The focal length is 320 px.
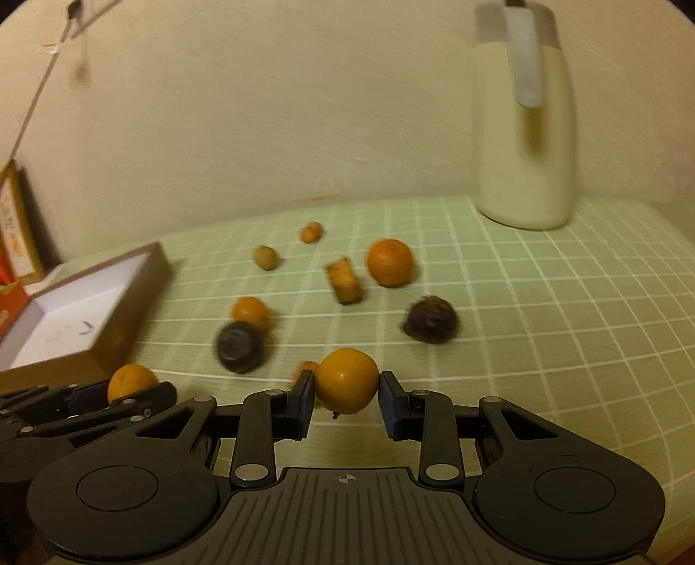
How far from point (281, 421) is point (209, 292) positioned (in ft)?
0.912

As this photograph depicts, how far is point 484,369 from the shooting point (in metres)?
0.199

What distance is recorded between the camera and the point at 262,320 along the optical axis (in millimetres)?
255

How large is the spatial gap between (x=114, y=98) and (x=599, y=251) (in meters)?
0.764

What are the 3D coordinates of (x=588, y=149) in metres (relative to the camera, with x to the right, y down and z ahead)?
(0.371, -0.230, 0.357)

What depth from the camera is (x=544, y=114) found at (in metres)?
0.239

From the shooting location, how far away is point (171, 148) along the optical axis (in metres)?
0.450

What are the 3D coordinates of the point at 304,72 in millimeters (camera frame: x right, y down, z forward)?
(-58, -314, 367)

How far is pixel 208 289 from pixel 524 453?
34.7 centimetres

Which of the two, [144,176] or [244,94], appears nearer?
[244,94]

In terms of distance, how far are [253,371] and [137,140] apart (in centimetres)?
49.5

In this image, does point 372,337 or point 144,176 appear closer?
point 372,337

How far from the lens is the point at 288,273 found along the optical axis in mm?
336

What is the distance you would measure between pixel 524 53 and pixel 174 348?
0.411 metres

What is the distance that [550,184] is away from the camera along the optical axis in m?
0.285

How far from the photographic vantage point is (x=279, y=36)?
33.3 centimetres

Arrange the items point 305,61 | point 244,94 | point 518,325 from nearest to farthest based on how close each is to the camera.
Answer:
1. point 518,325
2. point 305,61
3. point 244,94

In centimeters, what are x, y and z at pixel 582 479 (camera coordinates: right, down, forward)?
(4.8, 3.7, 4.5)

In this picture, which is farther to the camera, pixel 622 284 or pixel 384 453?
pixel 622 284

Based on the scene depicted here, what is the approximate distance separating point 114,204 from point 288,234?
0.427 metres

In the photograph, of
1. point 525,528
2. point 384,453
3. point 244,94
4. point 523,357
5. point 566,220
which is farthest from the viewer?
point 244,94

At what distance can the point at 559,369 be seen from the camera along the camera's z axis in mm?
183

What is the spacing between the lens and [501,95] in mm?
254
